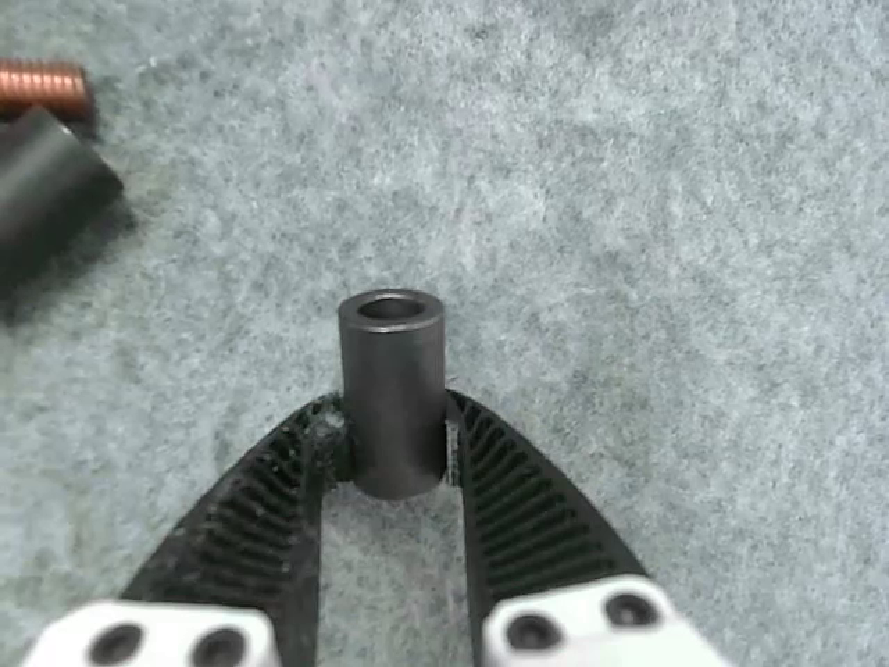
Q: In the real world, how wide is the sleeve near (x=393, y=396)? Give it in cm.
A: roughly 1.8 cm
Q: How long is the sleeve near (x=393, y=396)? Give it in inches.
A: roughly 1.6 in
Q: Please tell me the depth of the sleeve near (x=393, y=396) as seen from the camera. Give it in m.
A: roughly 0.109 m
